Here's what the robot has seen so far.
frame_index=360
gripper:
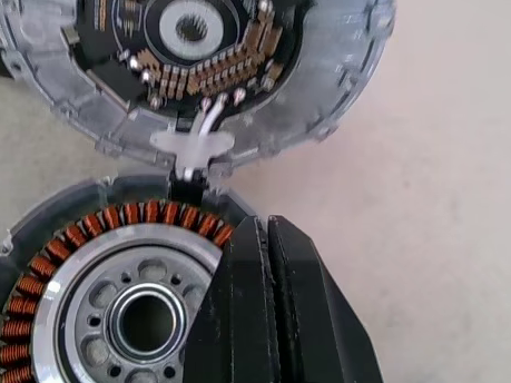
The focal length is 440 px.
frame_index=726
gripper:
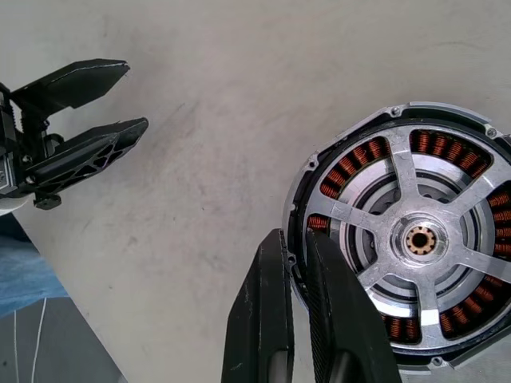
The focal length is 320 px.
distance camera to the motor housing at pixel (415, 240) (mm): 98
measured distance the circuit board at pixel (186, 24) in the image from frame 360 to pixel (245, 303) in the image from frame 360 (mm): 68
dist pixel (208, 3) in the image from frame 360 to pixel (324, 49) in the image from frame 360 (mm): 30
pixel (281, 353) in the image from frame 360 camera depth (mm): 68
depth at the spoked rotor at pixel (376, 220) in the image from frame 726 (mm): 101
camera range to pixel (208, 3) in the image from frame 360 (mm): 99
